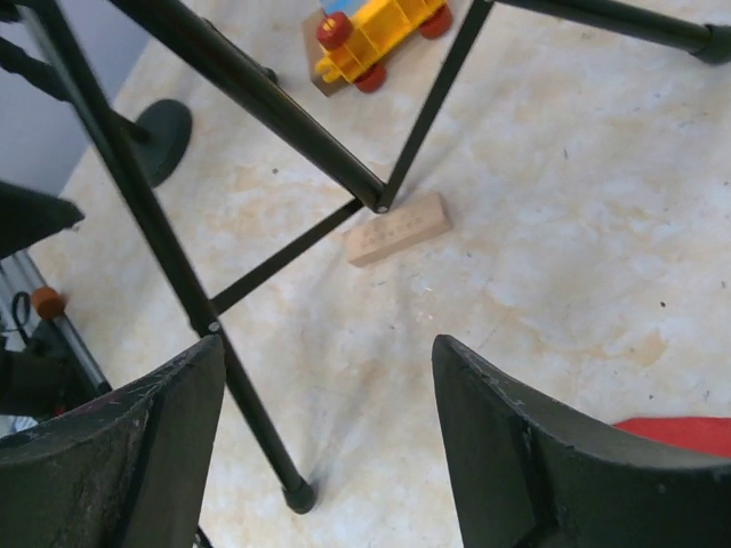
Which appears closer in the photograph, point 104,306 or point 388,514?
point 388,514

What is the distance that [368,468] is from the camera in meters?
0.31

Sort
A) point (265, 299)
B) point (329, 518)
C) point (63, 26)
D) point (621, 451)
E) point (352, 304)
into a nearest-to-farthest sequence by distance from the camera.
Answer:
point (621, 451), point (63, 26), point (329, 518), point (352, 304), point (265, 299)

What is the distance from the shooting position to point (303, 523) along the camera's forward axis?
32.4 cm

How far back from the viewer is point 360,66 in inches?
15.42

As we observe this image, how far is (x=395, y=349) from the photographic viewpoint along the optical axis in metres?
0.33

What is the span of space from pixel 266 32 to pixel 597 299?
422 millimetres

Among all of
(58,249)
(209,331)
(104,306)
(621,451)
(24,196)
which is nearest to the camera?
(621,451)

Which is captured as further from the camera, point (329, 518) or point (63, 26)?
point (329, 518)

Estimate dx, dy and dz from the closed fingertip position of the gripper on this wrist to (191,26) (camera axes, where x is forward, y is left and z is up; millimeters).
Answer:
(54, 62, 125)

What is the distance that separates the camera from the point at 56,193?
698 millimetres

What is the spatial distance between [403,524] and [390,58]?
34.5 centimetres

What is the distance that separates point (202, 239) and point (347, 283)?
17.8cm

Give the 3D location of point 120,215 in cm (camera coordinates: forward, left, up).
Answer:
(55.2, 28.1, 6.7)

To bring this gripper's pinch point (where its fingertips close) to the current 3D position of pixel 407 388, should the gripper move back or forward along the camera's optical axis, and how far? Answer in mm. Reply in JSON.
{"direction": "forward", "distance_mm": 167}

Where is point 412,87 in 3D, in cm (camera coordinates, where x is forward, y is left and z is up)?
(38.6, -3.6, 14.5)

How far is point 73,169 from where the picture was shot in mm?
700

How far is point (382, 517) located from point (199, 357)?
226 mm

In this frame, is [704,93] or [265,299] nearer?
[704,93]

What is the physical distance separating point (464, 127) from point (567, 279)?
132mm

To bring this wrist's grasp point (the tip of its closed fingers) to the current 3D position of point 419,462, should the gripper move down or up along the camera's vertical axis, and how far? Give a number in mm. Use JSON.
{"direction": "down", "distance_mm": 92}

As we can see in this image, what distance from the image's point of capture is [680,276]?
0.26m

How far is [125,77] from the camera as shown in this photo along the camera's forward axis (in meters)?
0.68

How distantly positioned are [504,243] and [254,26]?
1.263 ft

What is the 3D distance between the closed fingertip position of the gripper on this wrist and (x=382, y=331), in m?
0.19

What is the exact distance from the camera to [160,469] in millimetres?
92

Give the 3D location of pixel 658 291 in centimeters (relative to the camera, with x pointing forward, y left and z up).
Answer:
(26.1, -15.2, -0.9)
